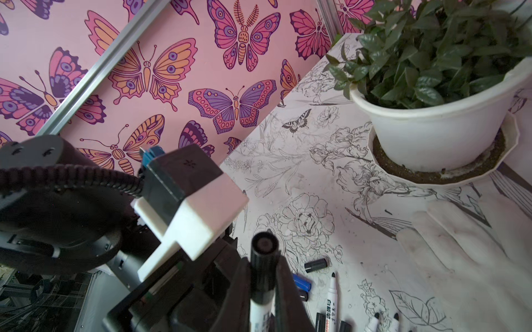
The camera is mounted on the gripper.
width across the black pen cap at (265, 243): 11 millimeters.
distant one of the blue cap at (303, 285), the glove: The blue cap.
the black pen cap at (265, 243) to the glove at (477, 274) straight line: 270 millimeters.
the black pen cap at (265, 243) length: 35 millimeters.
